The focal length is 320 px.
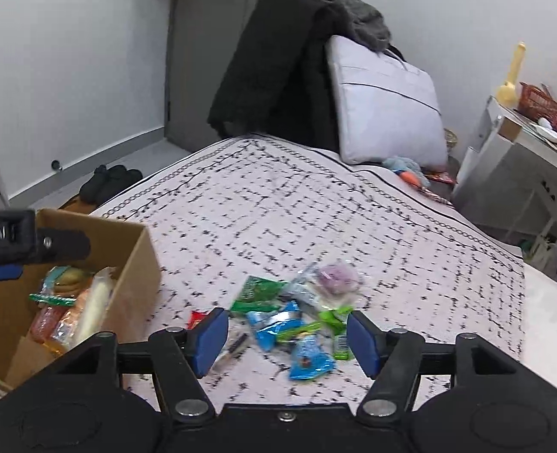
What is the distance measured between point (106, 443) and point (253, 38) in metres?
0.700

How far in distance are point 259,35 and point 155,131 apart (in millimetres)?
1142

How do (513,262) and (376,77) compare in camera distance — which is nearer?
(513,262)

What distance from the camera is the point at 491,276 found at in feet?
1.405

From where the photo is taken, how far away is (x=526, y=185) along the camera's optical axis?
2.421 feet

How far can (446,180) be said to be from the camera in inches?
29.78

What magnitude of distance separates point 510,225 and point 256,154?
80.0 cm

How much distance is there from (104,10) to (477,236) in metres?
1.479

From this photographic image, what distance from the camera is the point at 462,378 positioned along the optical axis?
6.0 centimetres

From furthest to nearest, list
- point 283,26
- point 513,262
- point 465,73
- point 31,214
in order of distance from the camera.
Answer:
point 465,73
point 283,26
point 513,262
point 31,214

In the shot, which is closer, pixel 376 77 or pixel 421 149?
pixel 376 77

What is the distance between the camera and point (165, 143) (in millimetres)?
1580

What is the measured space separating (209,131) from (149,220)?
1.090 meters

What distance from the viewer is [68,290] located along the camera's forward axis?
0.292 m

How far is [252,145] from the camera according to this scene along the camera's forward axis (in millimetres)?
629

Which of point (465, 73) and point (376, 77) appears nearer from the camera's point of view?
point (376, 77)

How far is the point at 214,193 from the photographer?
1.631 ft

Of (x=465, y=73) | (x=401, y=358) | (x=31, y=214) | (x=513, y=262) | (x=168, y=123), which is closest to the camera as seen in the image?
(x=401, y=358)

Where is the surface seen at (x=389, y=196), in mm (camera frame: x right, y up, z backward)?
(200, 54, -551)

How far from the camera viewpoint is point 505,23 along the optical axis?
597 millimetres

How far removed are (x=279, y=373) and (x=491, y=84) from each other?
0.932 meters

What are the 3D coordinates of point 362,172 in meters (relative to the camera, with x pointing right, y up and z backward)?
(0.156, 0.101, -0.573)

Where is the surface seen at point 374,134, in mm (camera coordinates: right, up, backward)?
(192, 187, -606)
